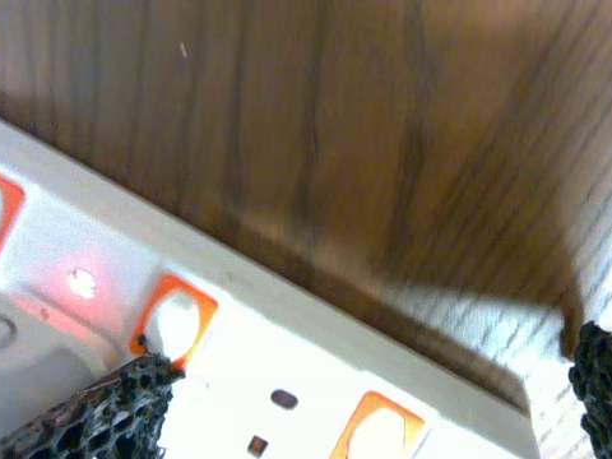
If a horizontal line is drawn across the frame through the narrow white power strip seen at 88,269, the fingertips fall below it.
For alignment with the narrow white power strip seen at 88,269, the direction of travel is left.
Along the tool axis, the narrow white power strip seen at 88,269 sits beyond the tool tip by 0.011 m.
